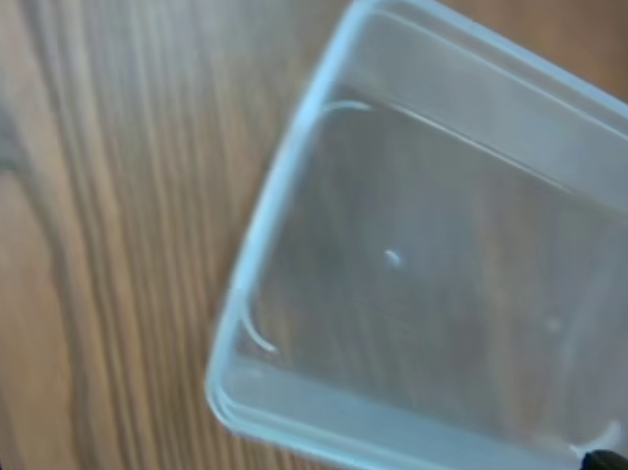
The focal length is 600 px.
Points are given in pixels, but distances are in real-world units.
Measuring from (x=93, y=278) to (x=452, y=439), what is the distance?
0.227 metres

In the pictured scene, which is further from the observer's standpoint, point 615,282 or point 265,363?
point 615,282

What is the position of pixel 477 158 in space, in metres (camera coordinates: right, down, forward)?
(0.094, -0.044, 0.353)

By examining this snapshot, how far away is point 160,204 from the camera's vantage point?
1.011ft

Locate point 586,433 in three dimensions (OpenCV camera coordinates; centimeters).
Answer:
(17.4, 12.8, 38.2)

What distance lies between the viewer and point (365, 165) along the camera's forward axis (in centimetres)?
33.5

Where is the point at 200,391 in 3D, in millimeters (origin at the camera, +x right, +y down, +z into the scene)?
(-61, 84, 318)

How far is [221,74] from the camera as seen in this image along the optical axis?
0.313 metres

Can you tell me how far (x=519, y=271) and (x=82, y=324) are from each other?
250 mm

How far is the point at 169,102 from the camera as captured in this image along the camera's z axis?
12.09 inches

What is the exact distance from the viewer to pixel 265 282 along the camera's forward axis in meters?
0.324

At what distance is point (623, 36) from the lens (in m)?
0.374

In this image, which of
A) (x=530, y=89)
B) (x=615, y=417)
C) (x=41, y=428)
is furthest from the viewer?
(x=615, y=417)

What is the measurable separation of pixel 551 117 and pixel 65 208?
0.278 m

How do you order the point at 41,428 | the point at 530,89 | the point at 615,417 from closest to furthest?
the point at 41,428 → the point at 530,89 → the point at 615,417

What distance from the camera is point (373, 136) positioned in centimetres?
33.6

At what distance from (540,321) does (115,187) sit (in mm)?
259

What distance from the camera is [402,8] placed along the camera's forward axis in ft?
1.105

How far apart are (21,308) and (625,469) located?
0.929 ft

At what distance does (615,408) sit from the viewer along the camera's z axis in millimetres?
387

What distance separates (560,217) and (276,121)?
18.2 cm

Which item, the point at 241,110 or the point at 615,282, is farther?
the point at 615,282

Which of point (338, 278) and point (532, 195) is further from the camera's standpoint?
point (532, 195)
